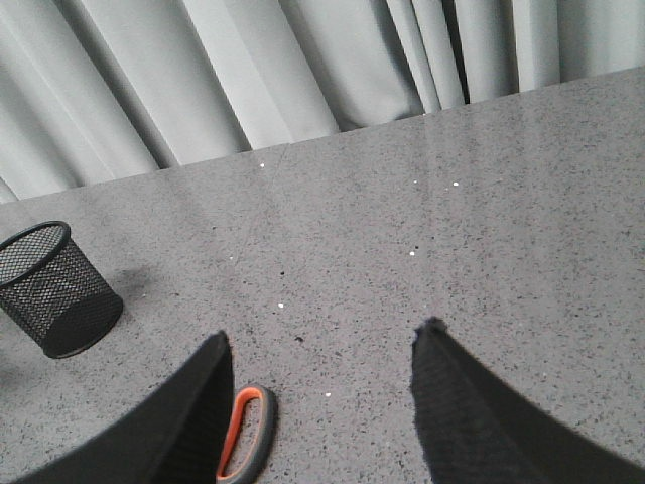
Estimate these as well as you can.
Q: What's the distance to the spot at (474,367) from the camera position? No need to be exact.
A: Maybe 0.09 m.
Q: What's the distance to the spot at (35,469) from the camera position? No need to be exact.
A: Maybe 0.36 m.
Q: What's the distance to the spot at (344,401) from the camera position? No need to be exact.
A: Maybe 0.33 m.
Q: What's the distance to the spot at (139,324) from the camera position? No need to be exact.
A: Maybe 0.46 m.
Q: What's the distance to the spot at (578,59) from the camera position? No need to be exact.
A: Maybe 0.60 m.
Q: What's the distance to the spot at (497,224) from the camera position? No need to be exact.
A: Maybe 0.42 m.
